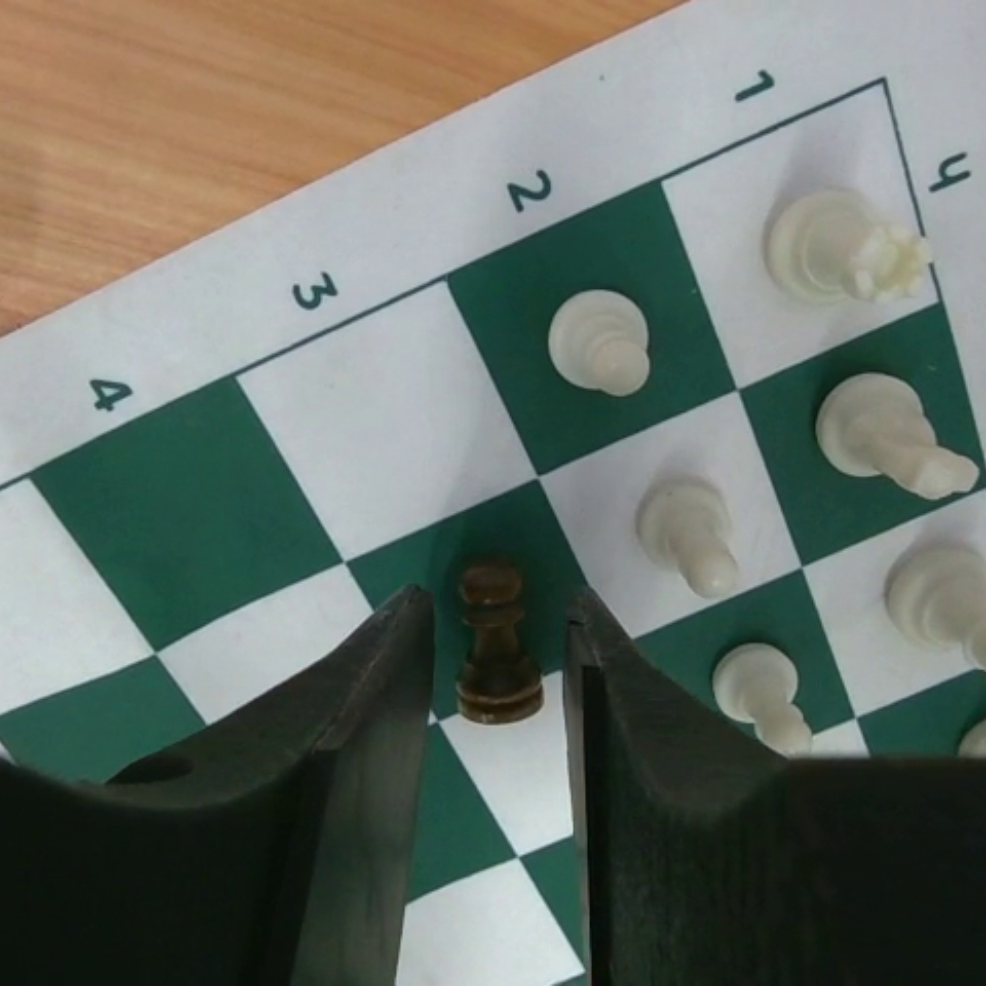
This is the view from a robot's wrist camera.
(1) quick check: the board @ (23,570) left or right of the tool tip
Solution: left
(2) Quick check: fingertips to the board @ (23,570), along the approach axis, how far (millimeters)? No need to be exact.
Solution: around 5 mm
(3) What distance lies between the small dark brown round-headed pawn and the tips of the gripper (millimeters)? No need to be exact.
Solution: around 18 mm
